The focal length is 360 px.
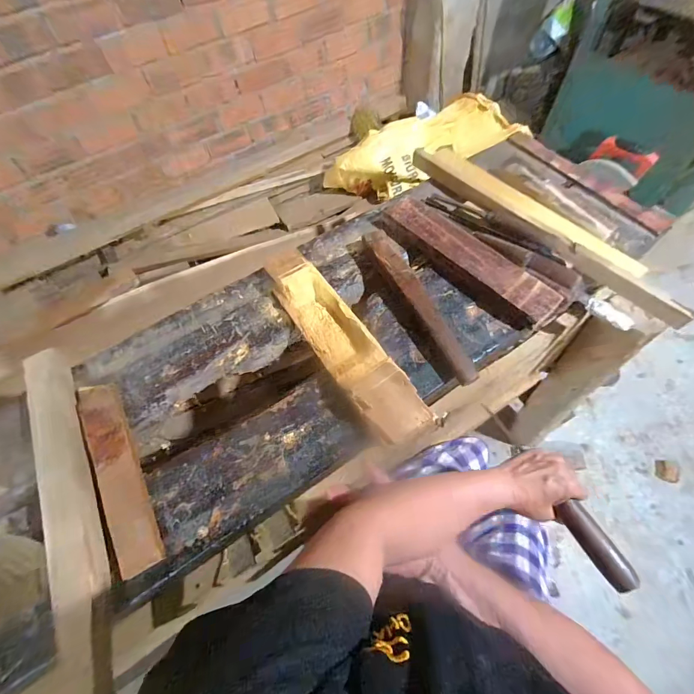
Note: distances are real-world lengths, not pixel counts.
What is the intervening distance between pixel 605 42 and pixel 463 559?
1872 mm

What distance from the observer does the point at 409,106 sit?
5.413ft

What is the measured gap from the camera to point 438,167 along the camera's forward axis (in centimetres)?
75.3

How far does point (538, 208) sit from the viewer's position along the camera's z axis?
706mm

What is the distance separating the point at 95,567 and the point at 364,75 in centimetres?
181.9

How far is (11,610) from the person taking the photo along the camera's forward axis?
0.45 metres

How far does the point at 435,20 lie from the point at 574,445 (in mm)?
1608

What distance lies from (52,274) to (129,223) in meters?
0.36

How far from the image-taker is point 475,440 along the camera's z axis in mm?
702

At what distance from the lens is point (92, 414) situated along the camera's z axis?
561mm

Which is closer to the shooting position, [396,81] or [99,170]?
[99,170]

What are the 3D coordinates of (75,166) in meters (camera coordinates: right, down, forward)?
(-0.916, -0.608, 1.203)

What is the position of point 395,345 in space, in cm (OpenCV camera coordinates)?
(8.1, -0.3, 60.1)

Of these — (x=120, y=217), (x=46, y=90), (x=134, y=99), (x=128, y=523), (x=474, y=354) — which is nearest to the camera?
(x=128, y=523)

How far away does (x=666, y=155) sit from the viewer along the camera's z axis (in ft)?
4.65

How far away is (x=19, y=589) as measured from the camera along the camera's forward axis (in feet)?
1.54

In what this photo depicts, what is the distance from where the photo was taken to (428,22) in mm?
1376

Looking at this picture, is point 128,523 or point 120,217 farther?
point 120,217

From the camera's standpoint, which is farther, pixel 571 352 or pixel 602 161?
pixel 602 161

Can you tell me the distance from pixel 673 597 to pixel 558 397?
0.68 meters

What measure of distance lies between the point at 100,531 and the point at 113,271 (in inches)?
36.46

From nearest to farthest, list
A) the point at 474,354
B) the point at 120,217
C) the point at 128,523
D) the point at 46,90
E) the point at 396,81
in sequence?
the point at 128,523 < the point at 474,354 < the point at 46,90 < the point at 120,217 < the point at 396,81

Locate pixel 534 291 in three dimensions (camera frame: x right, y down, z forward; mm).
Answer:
(309, -92, 589)
